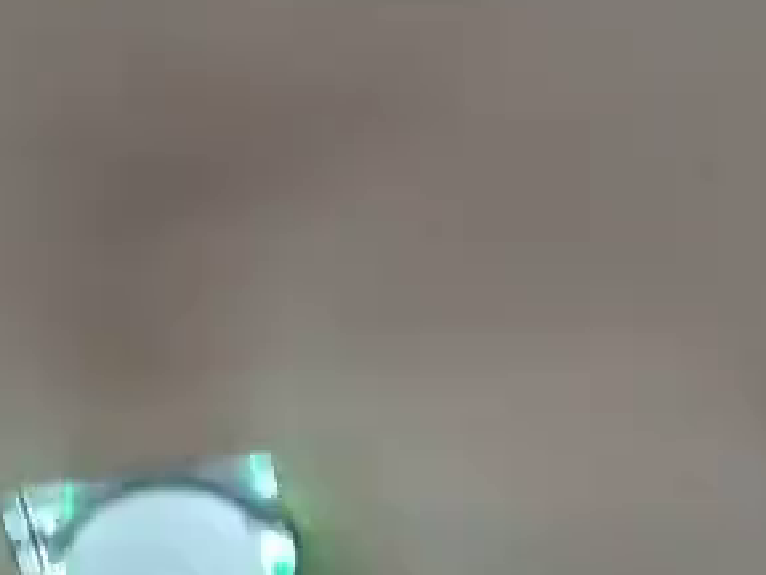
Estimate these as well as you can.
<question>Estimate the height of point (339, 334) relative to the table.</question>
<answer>0 cm</answer>
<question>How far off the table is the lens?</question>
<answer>55 cm</answer>
